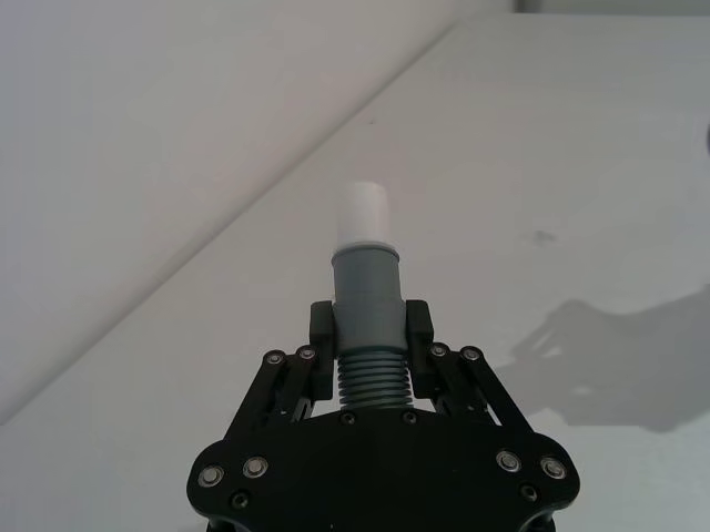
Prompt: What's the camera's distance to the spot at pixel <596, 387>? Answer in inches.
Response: 11.0 inches

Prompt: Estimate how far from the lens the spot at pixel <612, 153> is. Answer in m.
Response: 0.432 meters

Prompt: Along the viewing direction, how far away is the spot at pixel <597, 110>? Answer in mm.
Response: 488 millimeters

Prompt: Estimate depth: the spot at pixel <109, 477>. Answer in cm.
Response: 26.1 centimeters

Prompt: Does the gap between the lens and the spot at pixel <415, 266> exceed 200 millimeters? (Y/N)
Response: Y

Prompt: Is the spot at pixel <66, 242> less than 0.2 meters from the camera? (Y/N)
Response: N

